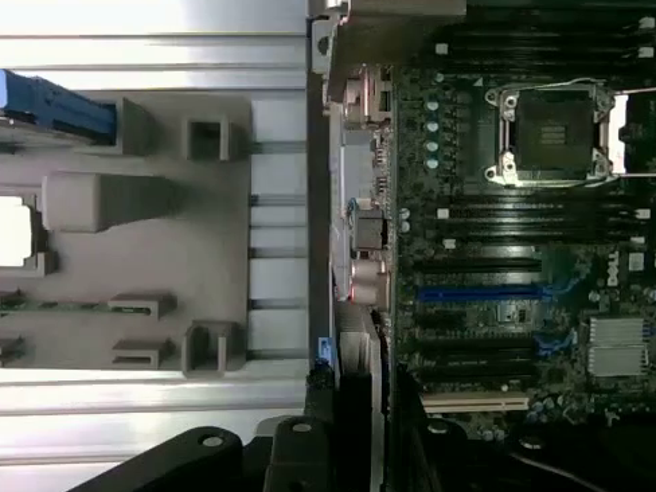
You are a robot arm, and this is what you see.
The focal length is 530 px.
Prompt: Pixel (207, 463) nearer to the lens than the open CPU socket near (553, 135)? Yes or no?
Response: yes

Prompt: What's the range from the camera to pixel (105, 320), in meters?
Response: 0.397

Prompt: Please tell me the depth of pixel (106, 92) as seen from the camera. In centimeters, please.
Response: 38.9

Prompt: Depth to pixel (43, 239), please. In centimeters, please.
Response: 38.9

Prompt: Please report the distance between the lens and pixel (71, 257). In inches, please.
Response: 15.6

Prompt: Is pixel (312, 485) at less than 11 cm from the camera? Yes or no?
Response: yes

